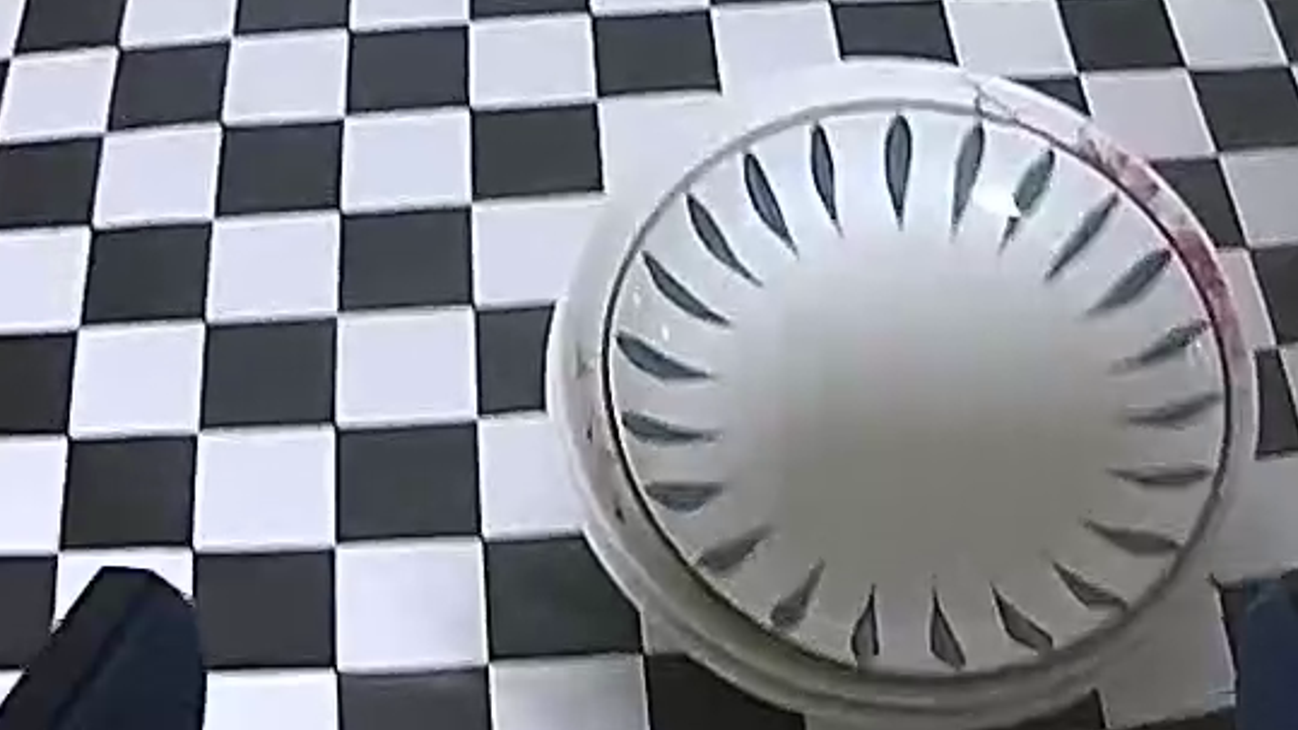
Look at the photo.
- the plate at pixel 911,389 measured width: 177 mm
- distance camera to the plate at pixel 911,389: 409 mm
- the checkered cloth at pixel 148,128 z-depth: 470 mm
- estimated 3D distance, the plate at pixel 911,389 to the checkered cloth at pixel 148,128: 264 mm
